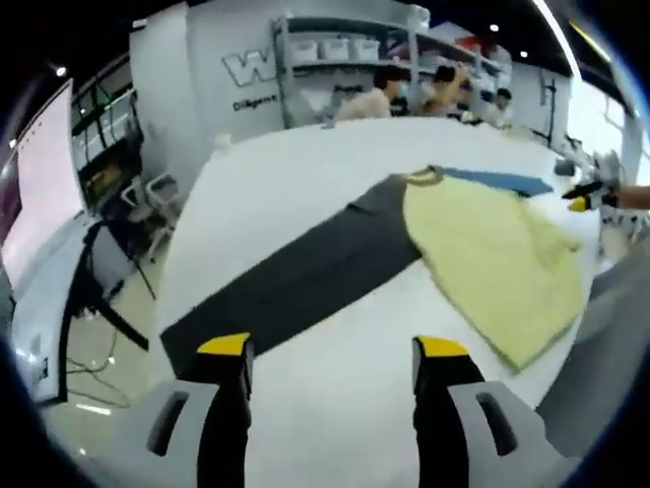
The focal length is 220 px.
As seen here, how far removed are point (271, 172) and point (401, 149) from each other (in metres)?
0.372

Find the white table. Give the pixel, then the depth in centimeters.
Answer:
(306, 173), 47.2 centimeters

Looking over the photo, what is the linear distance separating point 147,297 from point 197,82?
2081 mm

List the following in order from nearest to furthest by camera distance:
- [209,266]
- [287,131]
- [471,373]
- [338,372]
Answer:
[471,373]
[338,372]
[209,266]
[287,131]

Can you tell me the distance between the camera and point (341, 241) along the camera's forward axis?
28.7cm

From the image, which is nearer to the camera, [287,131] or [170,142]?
[287,131]

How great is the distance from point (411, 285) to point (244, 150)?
0.761 m

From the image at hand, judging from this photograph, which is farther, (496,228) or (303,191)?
(303,191)

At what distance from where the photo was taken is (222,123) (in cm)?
187.7

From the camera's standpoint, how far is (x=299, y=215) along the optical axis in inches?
13.56

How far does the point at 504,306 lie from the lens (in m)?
0.177

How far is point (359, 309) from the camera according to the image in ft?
0.685

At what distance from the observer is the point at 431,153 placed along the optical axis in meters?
0.546

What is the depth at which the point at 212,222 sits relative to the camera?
0.360m

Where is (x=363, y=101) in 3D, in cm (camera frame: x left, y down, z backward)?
(-20.7, -89.9, -114.3)

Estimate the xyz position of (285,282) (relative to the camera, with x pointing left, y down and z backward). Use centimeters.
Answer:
(5.1, 4.4, -24.4)

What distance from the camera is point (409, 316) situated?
19.6 cm

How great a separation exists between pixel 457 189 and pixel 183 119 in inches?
97.62
